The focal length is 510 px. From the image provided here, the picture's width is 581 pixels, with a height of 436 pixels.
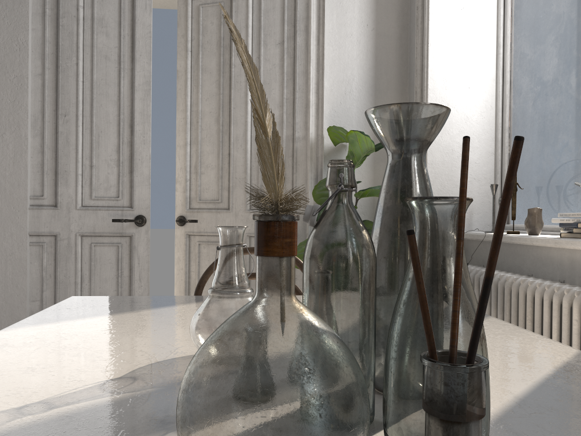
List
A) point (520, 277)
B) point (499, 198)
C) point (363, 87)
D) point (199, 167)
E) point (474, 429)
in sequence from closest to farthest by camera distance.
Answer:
point (474, 429) < point (520, 277) < point (499, 198) < point (363, 87) < point (199, 167)

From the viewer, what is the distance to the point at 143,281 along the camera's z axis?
3.48 meters

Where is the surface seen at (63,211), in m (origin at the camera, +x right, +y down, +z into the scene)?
(-1.52, -0.04, 3.43)

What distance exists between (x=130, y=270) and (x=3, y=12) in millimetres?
1883

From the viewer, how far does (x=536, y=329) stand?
7.27 feet

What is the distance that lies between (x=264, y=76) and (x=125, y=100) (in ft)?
3.24

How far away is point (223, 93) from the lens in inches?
150

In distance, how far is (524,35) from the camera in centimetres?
311

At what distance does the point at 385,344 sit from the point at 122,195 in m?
3.11

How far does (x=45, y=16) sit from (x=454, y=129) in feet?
9.17

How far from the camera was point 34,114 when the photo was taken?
3429mm

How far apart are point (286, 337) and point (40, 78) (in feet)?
11.9

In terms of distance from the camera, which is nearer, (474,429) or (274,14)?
(474,429)

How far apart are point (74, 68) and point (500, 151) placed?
2.86 metres

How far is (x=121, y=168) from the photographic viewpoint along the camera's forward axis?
3481 millimetres

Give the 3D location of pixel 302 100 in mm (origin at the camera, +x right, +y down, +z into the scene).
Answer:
(81, -825, 3605)

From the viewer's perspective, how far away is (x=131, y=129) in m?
3.49

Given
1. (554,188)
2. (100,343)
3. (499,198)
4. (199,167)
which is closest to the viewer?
(100,343)

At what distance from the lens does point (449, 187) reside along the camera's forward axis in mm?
3308

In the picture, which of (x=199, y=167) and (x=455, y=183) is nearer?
(x=455, y=183)

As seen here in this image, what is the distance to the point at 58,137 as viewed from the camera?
342 centimetres

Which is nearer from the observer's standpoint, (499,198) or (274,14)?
(499,198)

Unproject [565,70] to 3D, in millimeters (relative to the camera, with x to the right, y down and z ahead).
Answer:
(1451, -780, 2718)
